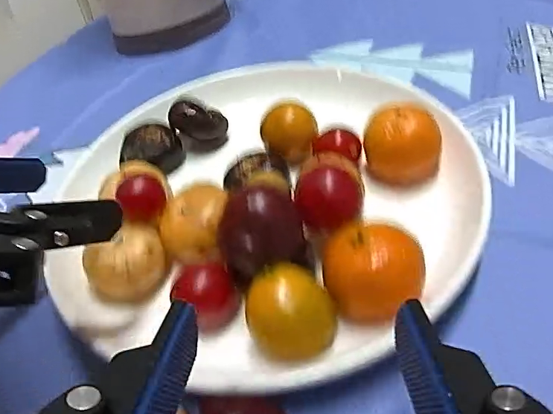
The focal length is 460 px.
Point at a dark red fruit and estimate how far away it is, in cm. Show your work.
Location: (204, 286)
Opposite edges: (184, 266), (230, 320)
Span in pixels = √((230 − 184)² + (320 − 266)²) = 71 px
Physical span ≈ 3.3 cm
Distance from the camera = focal length × physical span ÷ span in pixels = 460 × 3.3 ÷ 71 = 21.4 cm
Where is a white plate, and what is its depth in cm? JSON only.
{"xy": [448, 212], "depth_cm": 24.1}
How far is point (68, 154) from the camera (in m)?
0.37
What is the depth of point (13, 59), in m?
1.25
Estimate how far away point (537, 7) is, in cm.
48.9
